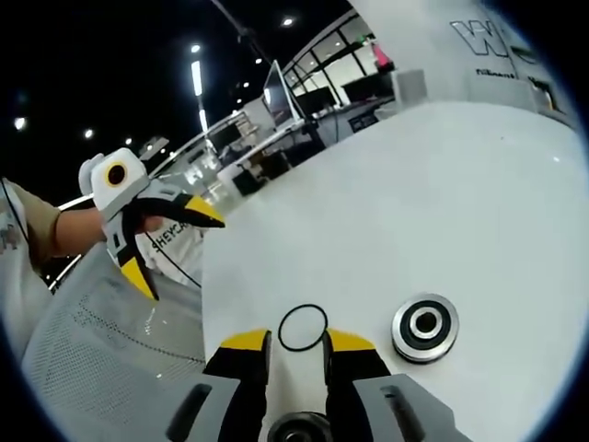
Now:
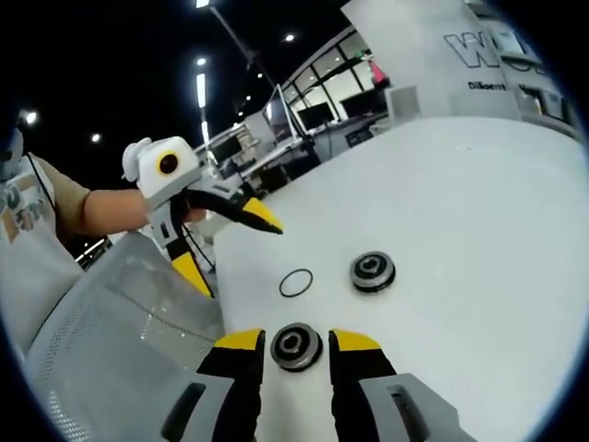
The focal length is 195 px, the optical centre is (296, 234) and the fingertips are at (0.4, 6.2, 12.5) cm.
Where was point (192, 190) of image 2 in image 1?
[142, 198]
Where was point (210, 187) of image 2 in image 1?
[157, 192]
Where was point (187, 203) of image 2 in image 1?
[142, 212]
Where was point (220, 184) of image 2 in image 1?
[167, 188]
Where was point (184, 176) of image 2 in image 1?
[132, 185]
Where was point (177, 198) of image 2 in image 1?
[128, 208]
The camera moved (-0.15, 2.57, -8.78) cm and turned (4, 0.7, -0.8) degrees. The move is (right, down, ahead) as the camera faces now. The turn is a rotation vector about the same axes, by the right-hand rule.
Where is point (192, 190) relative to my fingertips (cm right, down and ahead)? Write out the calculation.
In image 1: (142, 198)
Lens distortion: too large to triangulate
Estimated depth ≈ 20.2 cm
Right of the camera ≈ -12.2 cm
Down from the camera ≈ -5.2 cm
From the fingertips = (right, down, depth) − fingertips = (-12.2, -5.2, 20.2) − (0.4, 6.2, 12.5) = (-12.6, -11.4, 7.7) cm
Between the fingers? no
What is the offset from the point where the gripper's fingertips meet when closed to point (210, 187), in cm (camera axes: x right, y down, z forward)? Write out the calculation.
In image 1: (157, 192)
Lens distortion: too large to triangulate
Estimated depth ≈ 20.7 cm
Right of the camera ≈ -10.1 cm
Down from the camera ≈ -5.5 cm
From the fingertips = (right, down, depth) − fingertips = (-10.1, -5.5, 20.7) − (0.4, 6.2, 12.5) = (-10.5, -11.7, 8.2) cm
Between the fingers? no
